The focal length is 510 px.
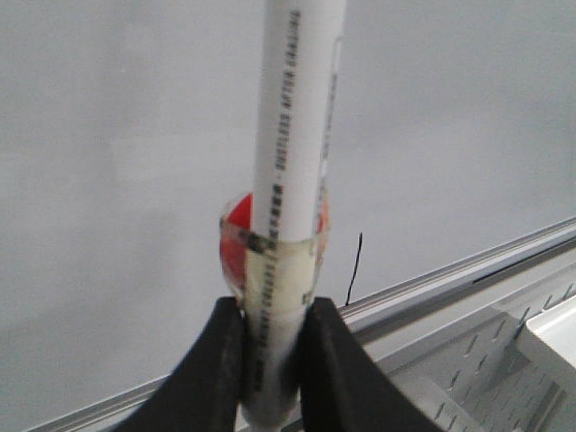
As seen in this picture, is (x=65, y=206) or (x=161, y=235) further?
(x=161, y=235)

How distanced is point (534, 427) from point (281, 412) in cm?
77.7

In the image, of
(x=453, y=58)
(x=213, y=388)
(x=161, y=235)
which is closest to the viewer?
(x=213, y=388)

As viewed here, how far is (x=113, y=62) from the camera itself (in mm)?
132

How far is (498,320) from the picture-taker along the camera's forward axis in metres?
0.439

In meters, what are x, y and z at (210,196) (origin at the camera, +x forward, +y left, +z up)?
(0.176, 0.027, 0.007)

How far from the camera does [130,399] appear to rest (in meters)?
0.206

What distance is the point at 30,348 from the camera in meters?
0.166

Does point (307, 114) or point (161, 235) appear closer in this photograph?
point (307, 114)

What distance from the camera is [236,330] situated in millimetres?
96

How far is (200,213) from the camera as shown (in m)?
0.178

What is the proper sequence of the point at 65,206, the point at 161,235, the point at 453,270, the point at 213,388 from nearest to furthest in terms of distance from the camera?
the point at 213,388
the point at 65,206
the point at 161,235
the point at 453,270

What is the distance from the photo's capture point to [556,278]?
463 mm

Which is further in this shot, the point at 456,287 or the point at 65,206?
the point at 456,287

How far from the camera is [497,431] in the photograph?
2.172ft

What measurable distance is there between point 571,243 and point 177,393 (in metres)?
0.487

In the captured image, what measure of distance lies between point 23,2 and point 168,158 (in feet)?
0.192

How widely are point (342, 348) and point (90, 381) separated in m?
0.133

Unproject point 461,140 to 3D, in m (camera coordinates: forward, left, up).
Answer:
(0.255, -0.086, 0.038)

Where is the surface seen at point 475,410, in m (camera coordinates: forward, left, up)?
(0.547, -0.193, -0.200)

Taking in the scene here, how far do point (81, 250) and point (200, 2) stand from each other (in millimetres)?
82

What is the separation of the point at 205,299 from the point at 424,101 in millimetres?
125

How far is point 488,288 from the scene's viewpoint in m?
0.395
